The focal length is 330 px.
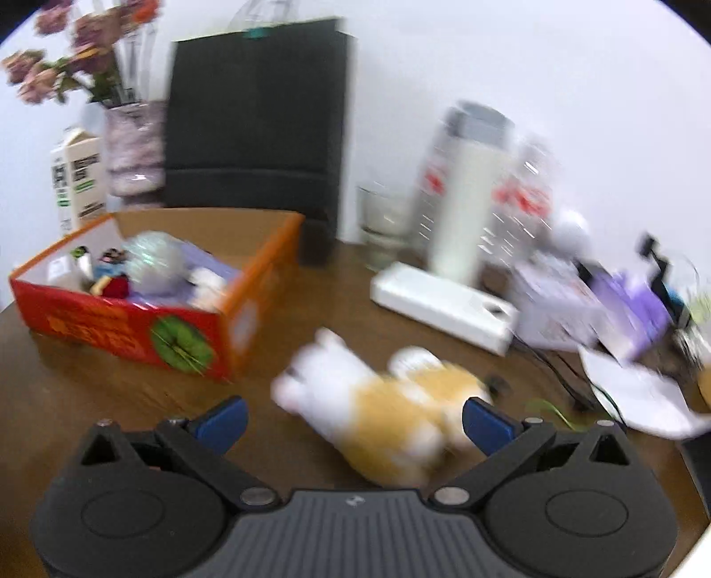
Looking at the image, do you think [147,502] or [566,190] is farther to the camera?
[566,190]

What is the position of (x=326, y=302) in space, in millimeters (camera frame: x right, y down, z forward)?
(-33, -20, 364)

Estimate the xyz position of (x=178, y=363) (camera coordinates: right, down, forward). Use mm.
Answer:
(-144, 35, 238)

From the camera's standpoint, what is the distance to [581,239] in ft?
1.309

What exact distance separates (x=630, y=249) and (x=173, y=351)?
715 mm

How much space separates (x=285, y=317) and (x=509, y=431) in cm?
27.4

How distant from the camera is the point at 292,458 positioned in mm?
202

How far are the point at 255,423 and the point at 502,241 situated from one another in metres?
0.424

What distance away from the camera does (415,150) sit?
1.441 ft

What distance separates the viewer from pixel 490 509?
50 mm

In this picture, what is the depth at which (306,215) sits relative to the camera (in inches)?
15.58

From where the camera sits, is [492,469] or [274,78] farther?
[274,78]

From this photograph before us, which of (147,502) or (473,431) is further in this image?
(473,431)

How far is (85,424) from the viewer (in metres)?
0.187

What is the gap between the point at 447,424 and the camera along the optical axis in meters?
0.180

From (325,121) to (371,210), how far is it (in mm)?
123

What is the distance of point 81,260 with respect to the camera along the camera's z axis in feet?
0.944

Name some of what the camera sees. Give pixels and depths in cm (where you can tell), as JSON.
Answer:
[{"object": "shiny crumpled bag", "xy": [153, 262], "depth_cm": 24.9}, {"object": "orange cardboard box", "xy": [133, 329], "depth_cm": 22.3}, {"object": "orange-and-white plush toy", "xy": [386, 400], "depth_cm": 17.8}, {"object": "glass", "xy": [384, 231]}]
